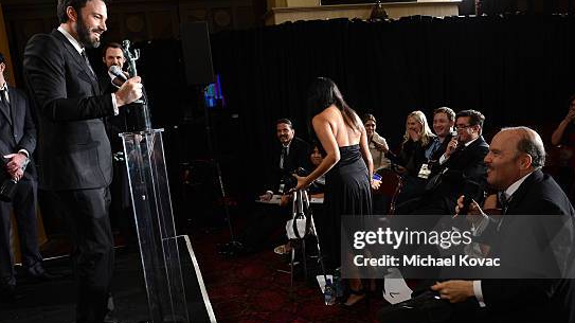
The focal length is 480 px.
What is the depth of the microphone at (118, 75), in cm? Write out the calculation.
Opposite edges: (109, 67), (126, 81)
Real size parallel to the image plane ~ 9.4 cm
Size in the image = sqrt((126 - 109)**2 + (81 - 67)**2) = 22 px
Distance = focal length * real size / size in the image = 480 * 9.4 / 22 = 205.1 cm
